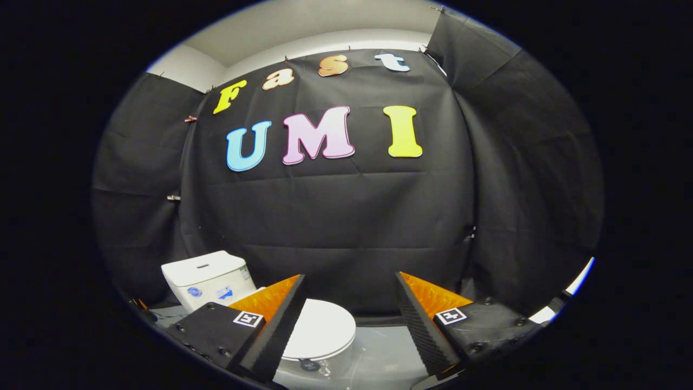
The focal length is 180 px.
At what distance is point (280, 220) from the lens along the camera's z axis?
0.854m

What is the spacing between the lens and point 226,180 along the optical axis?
91.1 cm

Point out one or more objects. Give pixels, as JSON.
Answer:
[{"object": "pale counter", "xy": [379, 357]}]

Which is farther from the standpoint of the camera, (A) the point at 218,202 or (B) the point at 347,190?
(A) the point at 218,202

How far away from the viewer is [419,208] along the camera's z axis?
0.749 m

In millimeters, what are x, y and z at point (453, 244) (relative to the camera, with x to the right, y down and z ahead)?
(490, 232, 727)

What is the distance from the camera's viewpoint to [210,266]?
0.497 m

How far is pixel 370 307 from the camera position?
777 millimetres

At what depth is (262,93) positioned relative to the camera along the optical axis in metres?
0.901

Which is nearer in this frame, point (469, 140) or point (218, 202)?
point (469, 140)

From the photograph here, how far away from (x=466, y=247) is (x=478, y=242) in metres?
0.080

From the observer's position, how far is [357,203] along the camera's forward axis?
2.588 ft

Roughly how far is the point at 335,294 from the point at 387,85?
1.337 meters

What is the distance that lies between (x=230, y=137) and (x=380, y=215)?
43.41 inches

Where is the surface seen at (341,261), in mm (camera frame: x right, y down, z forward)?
(-48, 322, 800)

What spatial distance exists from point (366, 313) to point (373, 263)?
14.44 inches

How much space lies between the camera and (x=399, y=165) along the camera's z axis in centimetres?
76.4
